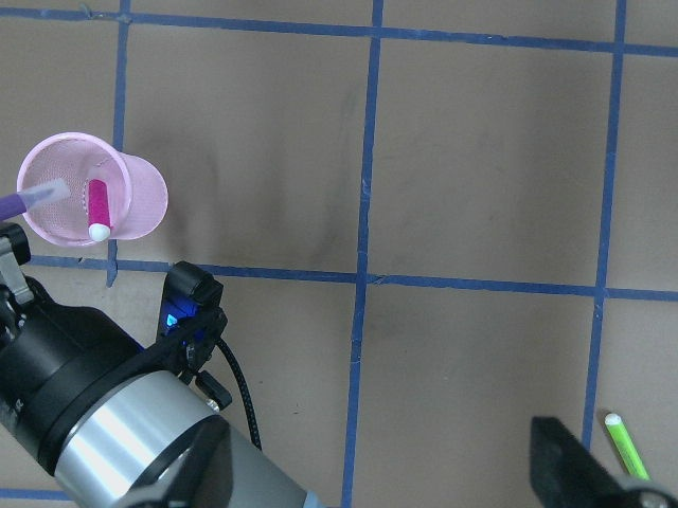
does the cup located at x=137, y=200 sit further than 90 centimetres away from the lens no
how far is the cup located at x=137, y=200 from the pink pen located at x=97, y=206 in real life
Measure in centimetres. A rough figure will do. About 3 centimetres apart.
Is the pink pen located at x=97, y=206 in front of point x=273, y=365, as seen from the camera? yes
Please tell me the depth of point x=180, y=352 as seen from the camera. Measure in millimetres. Point x=180, y=352 sits about 304 millimetres away.
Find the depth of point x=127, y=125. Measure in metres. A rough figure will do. 0.48 metres.
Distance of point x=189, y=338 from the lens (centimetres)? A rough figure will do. About 31 centimetres.
